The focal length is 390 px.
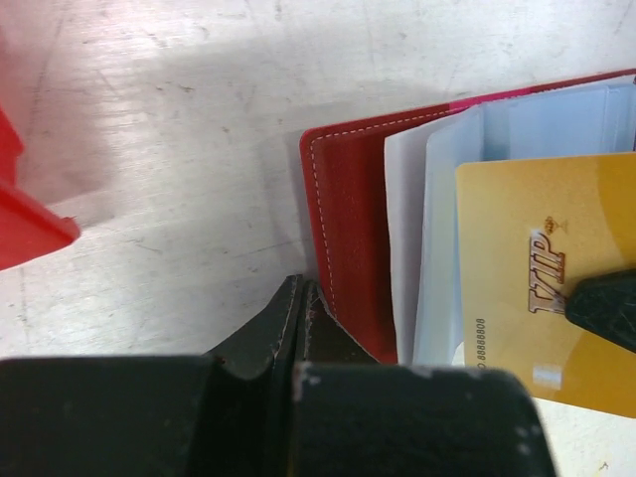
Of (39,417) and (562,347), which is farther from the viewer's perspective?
(562,347)

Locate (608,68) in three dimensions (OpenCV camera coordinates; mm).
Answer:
(124, -74, 164)

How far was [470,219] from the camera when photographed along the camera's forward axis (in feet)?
0.408

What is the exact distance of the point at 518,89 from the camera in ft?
0.505

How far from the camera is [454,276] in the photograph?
13.6cm

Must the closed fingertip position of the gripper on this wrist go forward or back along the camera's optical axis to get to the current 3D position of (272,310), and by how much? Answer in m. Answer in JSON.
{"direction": "back", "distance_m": 0.042}

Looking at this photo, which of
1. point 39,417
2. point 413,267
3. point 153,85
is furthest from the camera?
point 413,267

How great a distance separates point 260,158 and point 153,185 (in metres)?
0.036

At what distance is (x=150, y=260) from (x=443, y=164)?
0.104m

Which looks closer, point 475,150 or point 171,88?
point 171,88

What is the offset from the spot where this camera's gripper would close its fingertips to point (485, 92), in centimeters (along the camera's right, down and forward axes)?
(7.1, -7.6, 0.2)

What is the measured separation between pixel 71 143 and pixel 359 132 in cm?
9.3

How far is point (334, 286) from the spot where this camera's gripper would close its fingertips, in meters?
0.014

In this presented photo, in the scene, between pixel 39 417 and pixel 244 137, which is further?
pixel 244 137

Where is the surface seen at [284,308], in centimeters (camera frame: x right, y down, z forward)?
(-0.9, 1.8, 10.9)

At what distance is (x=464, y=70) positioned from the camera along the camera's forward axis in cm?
14.6

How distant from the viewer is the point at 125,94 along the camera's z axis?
117 millimetres

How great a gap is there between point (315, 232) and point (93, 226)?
0.246 ft

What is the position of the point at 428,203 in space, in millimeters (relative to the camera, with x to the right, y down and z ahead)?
(36, -13, 125)

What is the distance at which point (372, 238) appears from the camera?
15.5 centimetres

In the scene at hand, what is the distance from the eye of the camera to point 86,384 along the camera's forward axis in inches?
1.28

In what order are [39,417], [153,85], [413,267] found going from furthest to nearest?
[413,267]
[153,85]
[39,417]

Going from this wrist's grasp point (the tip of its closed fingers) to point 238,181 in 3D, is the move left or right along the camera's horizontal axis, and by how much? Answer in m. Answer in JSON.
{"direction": "left", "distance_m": 0.022}

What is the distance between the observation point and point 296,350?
0.082 m

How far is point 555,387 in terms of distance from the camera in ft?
0.429

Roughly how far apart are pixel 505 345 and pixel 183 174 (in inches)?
4.87

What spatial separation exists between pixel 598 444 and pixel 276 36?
0.995 feet
